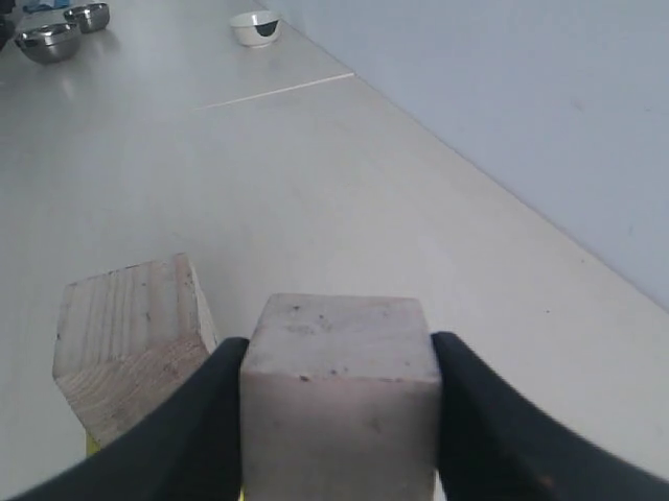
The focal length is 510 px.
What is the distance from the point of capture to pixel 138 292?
0.198 meters

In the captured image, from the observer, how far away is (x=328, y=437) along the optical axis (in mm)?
98

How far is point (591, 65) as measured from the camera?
0.404 m

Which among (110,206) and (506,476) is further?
(110,206)

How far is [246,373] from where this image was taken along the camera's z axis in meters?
0.097

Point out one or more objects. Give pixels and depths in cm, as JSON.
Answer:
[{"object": "smallest cube", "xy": [339, 408], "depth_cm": 9.6}]

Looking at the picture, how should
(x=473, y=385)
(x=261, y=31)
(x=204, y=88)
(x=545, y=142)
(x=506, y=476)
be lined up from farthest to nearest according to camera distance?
(x=261, y=31) → (x=204, y=88) → (x=545, y=142) → (x=473, y=385) → (x=506, y=476)

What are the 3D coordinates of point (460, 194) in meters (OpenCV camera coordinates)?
(0.142, -0.039, 0.573)

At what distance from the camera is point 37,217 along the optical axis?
0.625 meters

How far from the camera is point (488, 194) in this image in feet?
1.861

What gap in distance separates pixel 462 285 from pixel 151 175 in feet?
1.428

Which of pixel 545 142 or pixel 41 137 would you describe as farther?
pixel 41 137

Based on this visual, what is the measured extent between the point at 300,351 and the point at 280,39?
1.110 metres

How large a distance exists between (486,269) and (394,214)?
12.4 cm

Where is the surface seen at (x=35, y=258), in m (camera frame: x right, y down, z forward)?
(-0.319, 0.030, 0.558)

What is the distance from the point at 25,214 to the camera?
635 millimetres

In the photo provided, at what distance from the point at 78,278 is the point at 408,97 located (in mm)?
486

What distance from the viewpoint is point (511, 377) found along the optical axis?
37.6 centimetres
